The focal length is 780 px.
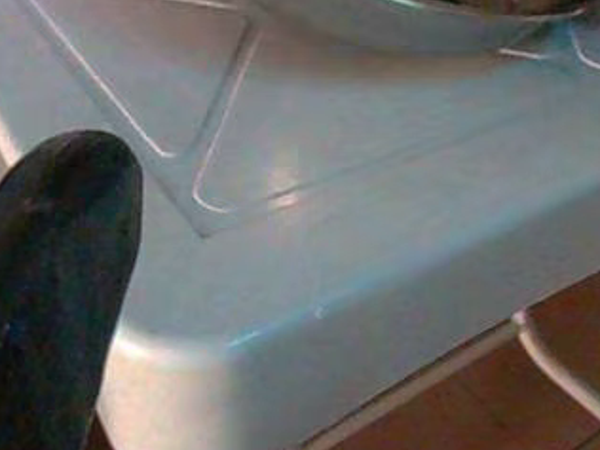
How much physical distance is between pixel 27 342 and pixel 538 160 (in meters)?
0.16

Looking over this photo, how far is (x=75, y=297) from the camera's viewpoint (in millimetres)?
81

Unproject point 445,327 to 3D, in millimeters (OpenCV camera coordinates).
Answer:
(35, 24, 187)

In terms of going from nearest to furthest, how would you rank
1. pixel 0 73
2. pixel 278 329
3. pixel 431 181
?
pixel 278 329 < pixel 431 181 < pixel 0 73

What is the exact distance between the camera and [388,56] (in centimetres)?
24.6

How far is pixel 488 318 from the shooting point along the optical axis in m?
0.19

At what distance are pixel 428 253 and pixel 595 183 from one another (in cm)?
5.3

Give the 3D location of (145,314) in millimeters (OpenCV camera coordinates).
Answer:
(-32, 18, 168)

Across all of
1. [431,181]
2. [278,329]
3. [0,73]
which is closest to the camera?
[278,329]

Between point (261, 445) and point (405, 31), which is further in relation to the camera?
point (405, 31)

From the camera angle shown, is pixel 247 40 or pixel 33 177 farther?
pixel 247 40

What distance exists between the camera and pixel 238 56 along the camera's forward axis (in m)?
0.25

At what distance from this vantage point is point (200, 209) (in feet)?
0.63

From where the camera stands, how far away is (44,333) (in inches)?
2.89

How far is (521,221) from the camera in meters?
0.19

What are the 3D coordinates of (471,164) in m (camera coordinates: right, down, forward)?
(0.046, -0.016, 0.203)

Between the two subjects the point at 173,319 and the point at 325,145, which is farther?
the point at 325,145

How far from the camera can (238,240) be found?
0.18 meters

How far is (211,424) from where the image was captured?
17.0 cm

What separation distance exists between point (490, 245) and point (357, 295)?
0.121ft

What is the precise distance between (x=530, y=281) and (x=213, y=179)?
85mm

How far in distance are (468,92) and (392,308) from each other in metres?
0.09
